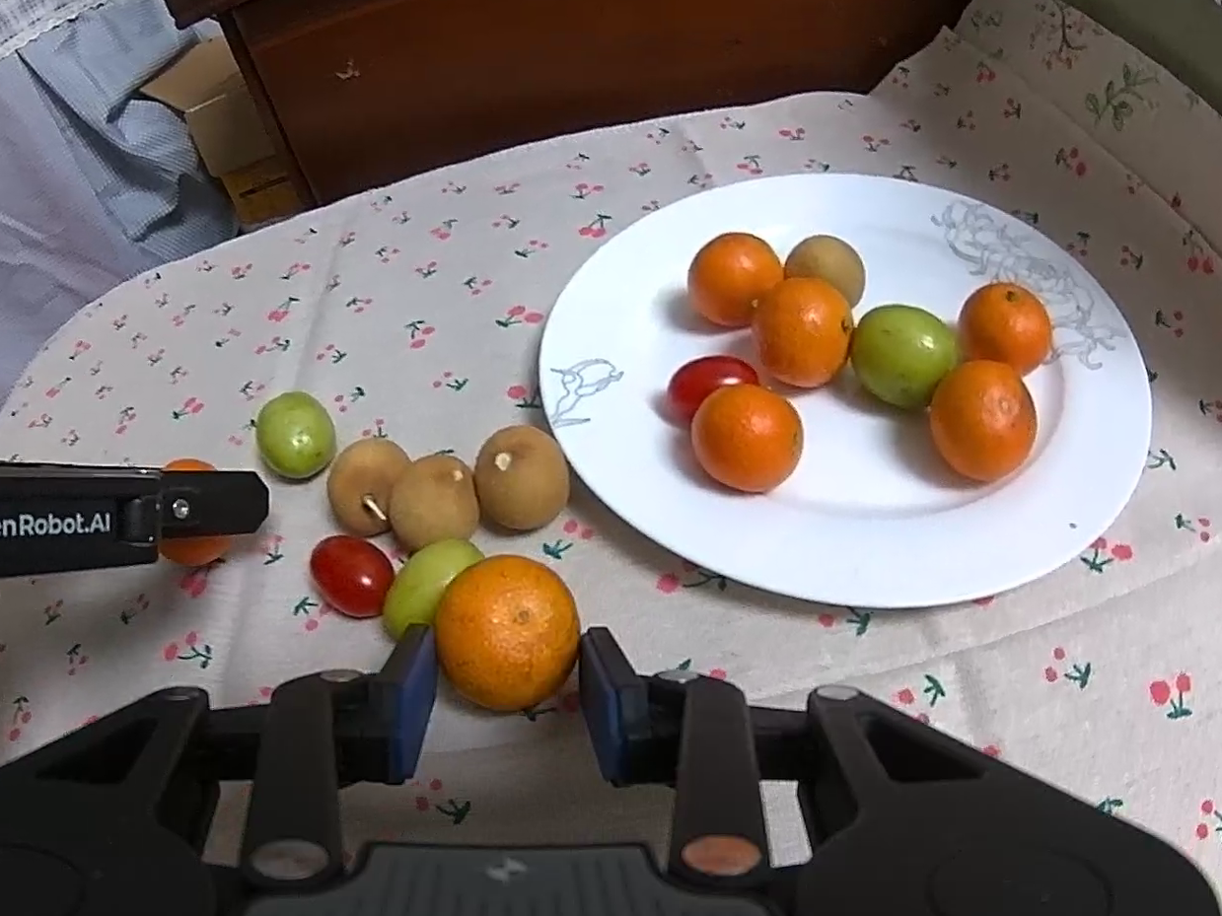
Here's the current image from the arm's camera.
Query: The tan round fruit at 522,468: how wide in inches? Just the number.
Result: 1.0
